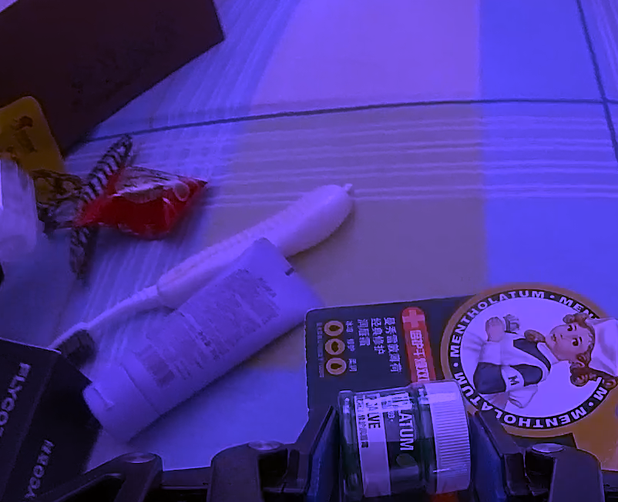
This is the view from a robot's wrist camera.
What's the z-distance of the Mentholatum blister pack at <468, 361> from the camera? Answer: 0.140 m
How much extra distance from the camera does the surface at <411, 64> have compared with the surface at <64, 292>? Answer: 0.049 m
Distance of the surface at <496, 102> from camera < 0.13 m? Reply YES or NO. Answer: NO
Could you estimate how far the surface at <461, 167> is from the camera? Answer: 0.292 m
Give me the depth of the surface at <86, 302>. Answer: 0.298 m
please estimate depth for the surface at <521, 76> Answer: 0.327 m
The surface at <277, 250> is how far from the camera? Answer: 0.268 m
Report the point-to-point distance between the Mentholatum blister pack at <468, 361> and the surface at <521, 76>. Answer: 0.248 m
